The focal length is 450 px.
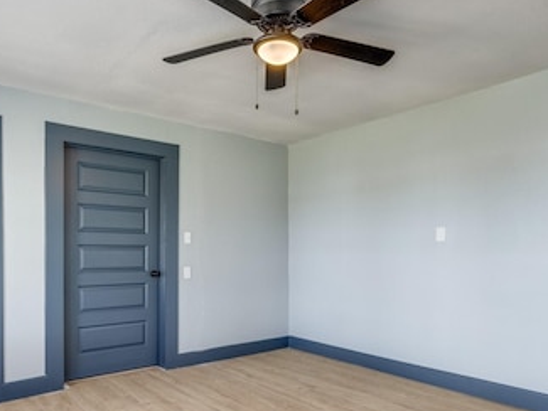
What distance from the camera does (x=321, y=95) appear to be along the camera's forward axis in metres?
3.96

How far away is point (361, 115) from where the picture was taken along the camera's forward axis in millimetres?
4595

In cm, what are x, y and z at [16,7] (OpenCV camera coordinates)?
(-143, -108, 251)

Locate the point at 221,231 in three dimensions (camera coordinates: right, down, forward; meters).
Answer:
(-0.60, 0.31, 4.94)

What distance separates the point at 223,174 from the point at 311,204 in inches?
44.0

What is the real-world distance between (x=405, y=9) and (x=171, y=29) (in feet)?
4.38

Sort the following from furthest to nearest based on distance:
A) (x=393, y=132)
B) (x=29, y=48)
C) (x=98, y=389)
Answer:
(x=393, y=132) → (x=98, y=389) → (x=29, y=48)

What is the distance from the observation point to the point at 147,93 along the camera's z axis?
3.84m

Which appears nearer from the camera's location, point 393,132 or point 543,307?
point 543,307

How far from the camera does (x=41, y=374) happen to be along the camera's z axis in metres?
3.51

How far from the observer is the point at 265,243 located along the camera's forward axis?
17.6ft

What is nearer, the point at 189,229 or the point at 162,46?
the point at 162,46

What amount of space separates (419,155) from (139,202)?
9.06 feet

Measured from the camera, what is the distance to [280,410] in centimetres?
328

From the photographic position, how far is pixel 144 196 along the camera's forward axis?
4518 millimetres

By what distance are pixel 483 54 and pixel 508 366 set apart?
236 cm

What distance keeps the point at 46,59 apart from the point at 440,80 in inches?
116

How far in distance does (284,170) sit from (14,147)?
3.06m

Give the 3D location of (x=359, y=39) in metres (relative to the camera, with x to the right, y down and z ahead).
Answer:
(0.53, -1.02, 2.99)

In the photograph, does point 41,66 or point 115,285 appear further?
point 115,285

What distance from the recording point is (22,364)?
135 inches

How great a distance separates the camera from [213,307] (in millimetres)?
4780

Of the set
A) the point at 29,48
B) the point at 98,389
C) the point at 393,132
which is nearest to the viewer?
the point at 29,48
